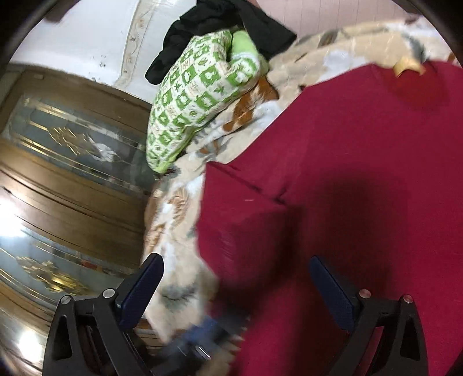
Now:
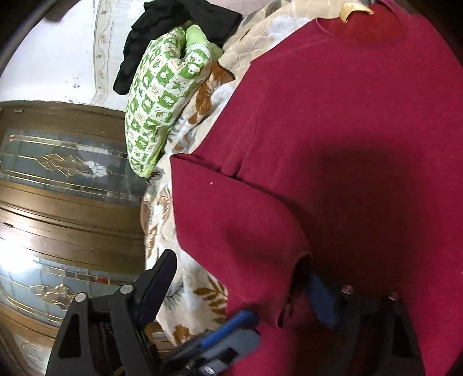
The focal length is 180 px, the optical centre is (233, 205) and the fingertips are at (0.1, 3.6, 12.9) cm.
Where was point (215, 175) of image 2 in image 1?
[252, 192]
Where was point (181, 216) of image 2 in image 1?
[205, 223]
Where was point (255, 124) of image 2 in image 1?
[299, 151]
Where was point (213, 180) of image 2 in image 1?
[249, 197]
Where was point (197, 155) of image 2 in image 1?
[234, 167]
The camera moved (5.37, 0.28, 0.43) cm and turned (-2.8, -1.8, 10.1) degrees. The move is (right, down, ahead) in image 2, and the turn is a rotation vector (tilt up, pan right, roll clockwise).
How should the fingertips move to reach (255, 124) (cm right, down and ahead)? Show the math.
In image 1: (299, 151)
Lens distortion: too large to triangulate
Depth by eye ~ 18.0 cm
Right of the camera ~ 2.4 cm
Down from the camera ~ -8.8 cm
From the fingertips = (right, down, depth) - fingertips = (2.4, -8.8, 18.0) - (0.1, 3.6, 12.9) = (2.3, -12.4, 5.1) cm
Between the fingers? no
